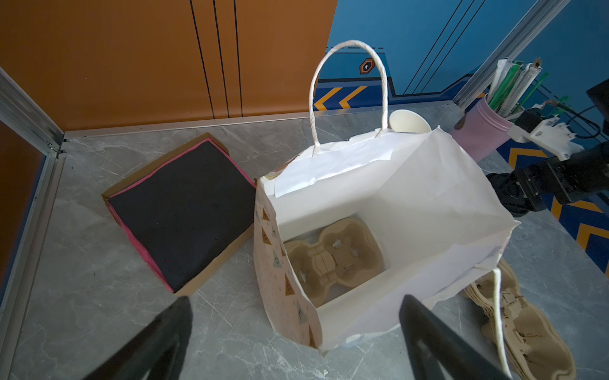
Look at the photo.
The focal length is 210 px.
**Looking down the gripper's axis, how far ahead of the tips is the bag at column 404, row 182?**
roughly 0.206 meters

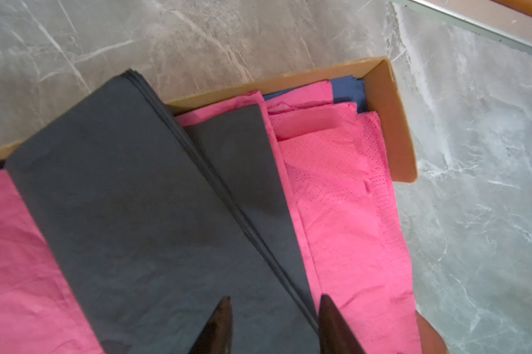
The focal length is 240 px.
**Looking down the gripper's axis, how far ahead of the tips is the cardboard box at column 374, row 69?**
roughly 0.072 meters

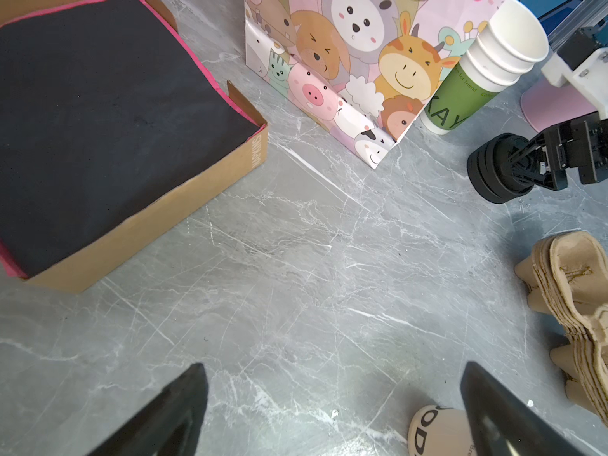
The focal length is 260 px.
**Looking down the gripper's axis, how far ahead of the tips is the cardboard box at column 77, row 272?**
roughly 0.095 meters

